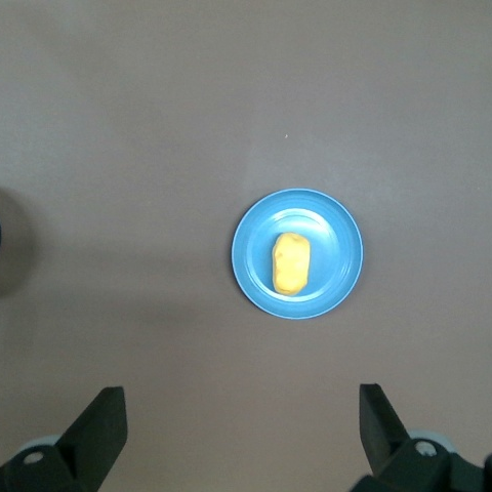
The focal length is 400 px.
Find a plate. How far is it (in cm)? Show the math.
Position in the image: (311, 214)
Endpoints: (232, 254), (362, 254)
Size in pixels = 362 - 232 = 130 px
Real size ≈ 19.7 cm
Distance from the camera = focal length × real size / size in pixels = 400 × 19.7 / 130 = 60.6 cm
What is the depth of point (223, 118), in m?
0.592
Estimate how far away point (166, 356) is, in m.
0.621
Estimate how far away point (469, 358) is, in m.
0.645
